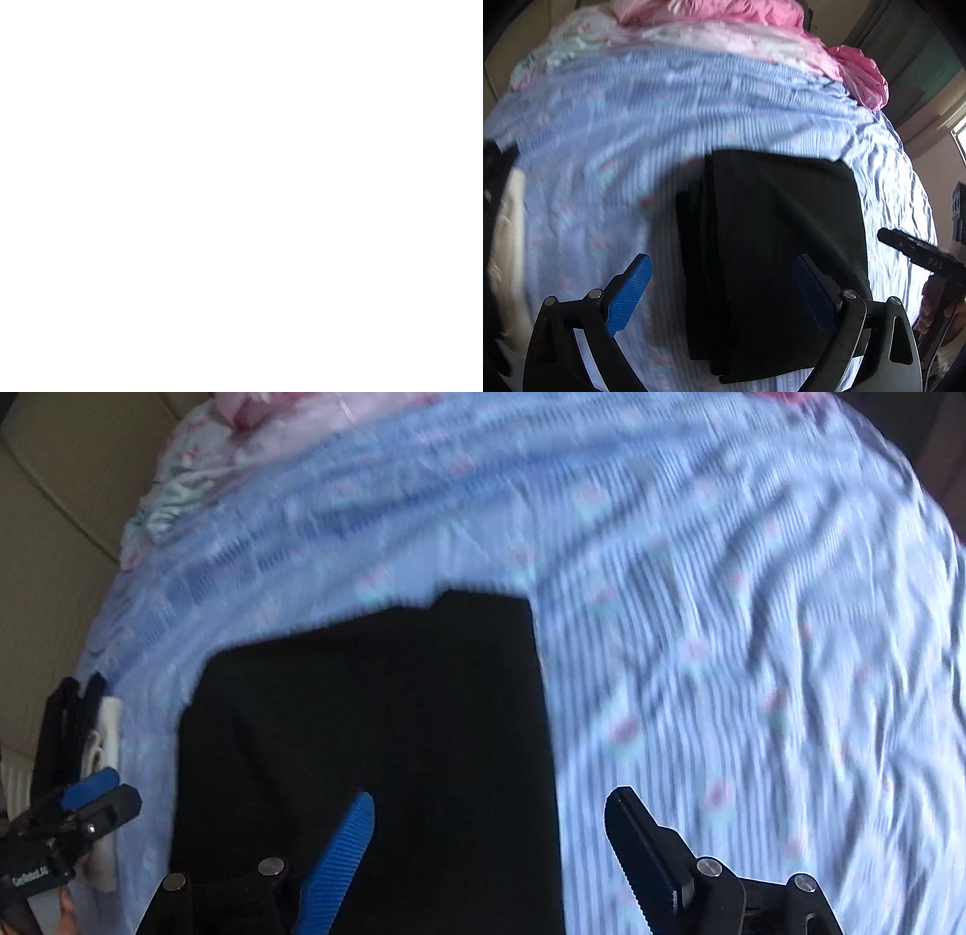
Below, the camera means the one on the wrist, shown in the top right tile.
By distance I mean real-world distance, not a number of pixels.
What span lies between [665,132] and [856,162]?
1.237 feet

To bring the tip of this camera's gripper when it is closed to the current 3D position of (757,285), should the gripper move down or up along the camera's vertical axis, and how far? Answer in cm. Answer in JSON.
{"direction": "down", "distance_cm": 3.7}

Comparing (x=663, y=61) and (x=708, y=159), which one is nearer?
(x=708, y=159)

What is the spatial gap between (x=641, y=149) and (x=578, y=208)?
10.1cm

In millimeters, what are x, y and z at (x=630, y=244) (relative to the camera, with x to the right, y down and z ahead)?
(-92, 40, 167)

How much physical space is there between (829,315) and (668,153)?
206 millimetres

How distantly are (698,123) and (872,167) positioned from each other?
0.414 metres

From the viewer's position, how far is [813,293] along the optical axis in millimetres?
81

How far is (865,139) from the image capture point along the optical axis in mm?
366

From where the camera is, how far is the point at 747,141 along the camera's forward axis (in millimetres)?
236

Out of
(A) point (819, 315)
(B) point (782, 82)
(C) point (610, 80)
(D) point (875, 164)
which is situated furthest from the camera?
(D) point (875, 164)

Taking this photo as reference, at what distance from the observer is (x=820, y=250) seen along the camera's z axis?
0.176 m

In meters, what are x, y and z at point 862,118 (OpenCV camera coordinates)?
(0.432, -0.266, 0.401)

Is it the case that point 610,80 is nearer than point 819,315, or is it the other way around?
point 819,315

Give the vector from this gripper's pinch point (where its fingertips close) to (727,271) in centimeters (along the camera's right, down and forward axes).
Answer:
(0.5, 2.2, 2.0)

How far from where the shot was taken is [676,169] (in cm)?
20.0

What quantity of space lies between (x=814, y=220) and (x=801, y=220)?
2.1cm

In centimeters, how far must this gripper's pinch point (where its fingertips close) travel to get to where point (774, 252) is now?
6.3

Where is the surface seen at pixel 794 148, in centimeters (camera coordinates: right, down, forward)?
(10.9, -8.4, 25.5)

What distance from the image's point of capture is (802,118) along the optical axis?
289mm

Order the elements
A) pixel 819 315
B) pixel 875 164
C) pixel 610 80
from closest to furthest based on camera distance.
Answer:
1. pixel 819 315
2. pixel 610 80
3. pixel 875 164

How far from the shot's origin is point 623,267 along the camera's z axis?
0.515ft

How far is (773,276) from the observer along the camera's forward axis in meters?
0.157

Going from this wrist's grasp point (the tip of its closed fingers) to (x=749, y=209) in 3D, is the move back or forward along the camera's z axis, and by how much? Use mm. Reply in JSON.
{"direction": "forward", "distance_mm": 45}

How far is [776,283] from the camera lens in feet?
0.506

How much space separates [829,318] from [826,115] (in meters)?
0.414

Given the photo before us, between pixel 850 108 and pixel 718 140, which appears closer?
pixel 718 140
